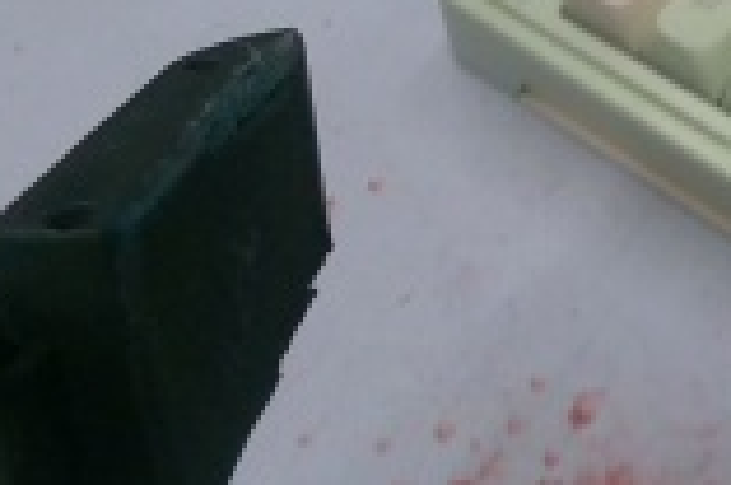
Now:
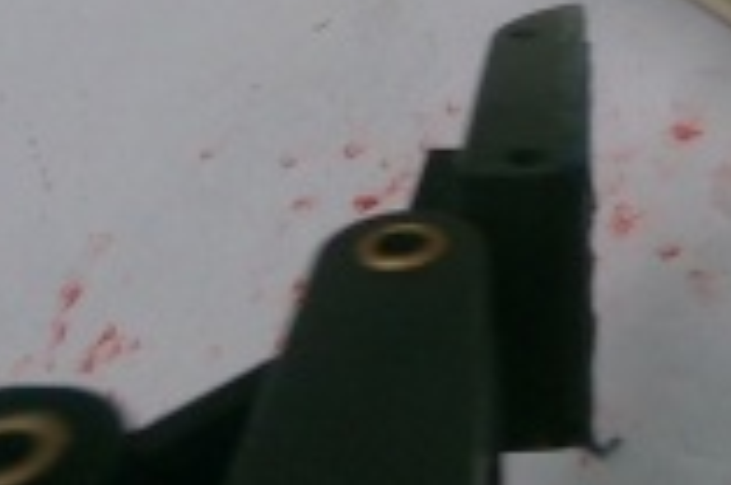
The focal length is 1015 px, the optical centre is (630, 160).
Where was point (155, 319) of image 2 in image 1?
out of view
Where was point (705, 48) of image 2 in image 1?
out of view
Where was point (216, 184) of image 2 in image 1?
[315, 471]
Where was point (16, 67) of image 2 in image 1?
hidden
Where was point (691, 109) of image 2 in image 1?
out of view
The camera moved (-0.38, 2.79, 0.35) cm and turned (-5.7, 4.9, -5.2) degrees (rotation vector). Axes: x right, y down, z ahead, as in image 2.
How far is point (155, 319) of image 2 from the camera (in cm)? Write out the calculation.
Match in image 1: out of view, so can't triangulate
Depth by eye ≈ 16.8 cm
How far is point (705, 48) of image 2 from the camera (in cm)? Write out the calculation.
Match in image 1: out of view, so can't triangulate
Depth by eye ≈ 16.9 cm
